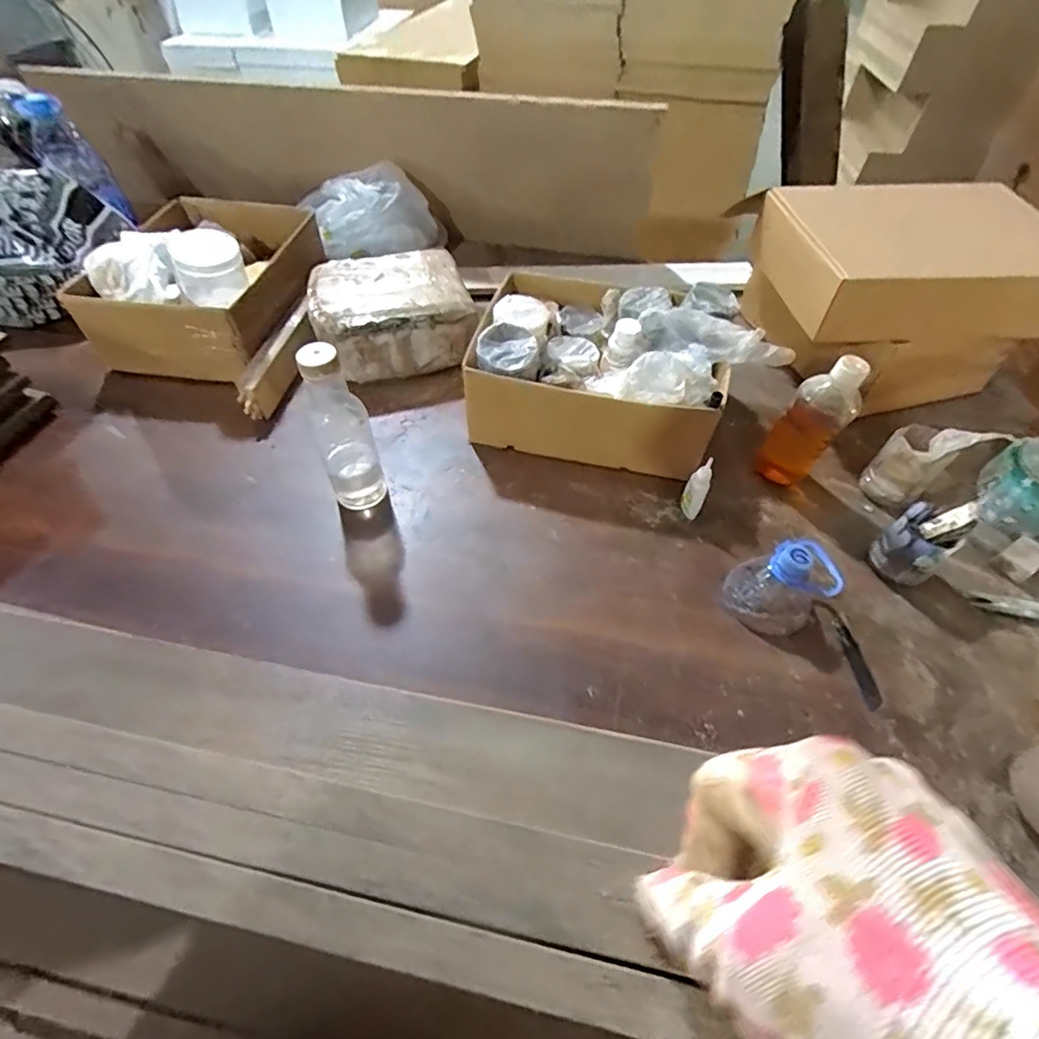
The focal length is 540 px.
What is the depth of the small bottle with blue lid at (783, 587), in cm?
57.9
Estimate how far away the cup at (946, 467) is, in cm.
66.1
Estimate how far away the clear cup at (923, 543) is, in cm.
60.7
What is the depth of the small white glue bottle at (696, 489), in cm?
65.7
